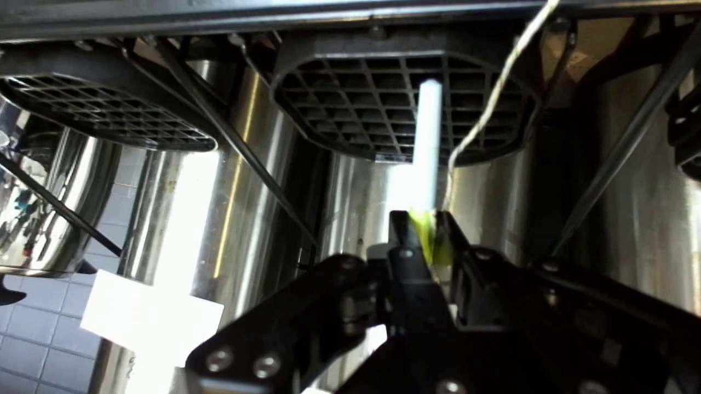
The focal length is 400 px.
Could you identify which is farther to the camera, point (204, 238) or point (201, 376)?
point (204, 238)

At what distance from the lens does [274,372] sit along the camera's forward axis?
85 millimetres

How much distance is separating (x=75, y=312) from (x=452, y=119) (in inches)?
26.81

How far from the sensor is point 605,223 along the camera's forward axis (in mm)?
243

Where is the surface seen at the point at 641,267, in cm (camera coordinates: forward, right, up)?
(22.4, 16.2, -3.9)

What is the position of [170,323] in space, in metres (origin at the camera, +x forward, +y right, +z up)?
(0.270, -0.121, -0.084)

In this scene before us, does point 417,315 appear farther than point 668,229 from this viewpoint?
No

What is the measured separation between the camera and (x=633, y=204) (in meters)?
0.231

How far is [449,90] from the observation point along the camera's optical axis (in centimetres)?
14.4

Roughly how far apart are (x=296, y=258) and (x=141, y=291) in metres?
0.111

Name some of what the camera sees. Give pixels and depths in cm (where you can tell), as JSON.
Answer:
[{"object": "thin string", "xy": [493, 104]}, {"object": "pale whitish pen", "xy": [428, 143], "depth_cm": 15.9}]

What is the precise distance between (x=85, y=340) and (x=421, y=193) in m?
0.647

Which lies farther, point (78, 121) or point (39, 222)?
point (39, 222)

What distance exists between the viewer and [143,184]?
305mm

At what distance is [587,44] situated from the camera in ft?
0.850

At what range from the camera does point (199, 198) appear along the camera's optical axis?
285mm

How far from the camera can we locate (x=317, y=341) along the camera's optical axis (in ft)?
0.345

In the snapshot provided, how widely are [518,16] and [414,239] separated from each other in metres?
0.076
